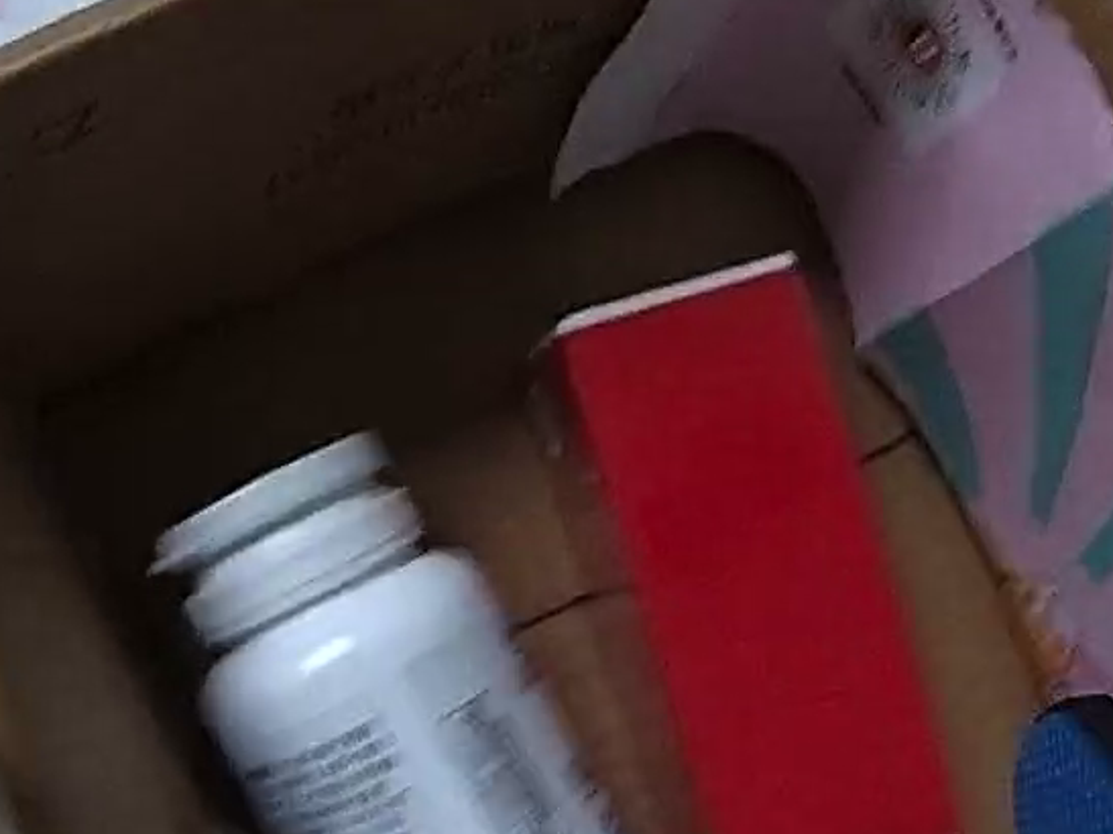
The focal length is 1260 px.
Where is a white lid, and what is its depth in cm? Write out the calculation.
Position in the image: (294, 489)
Edges: (155, 558), (383, 446)
Apparent size = sqrt((383 - 155)**2 + (558 - 446)**2) = 254 px
True size ~ 3.8 cm
Distance = focal length * true size / apparent size = 1260 * 3.8 / 254 = 18.9 cm
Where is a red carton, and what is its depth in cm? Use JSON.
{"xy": [700, 389], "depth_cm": 19.1}
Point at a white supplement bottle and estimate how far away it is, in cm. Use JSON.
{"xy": [395, 747], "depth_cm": 16.8}
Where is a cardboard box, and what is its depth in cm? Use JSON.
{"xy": [249, 214], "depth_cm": 18.6}
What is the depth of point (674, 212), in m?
0.236
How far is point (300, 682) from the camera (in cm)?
17.1
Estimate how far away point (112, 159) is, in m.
0.154
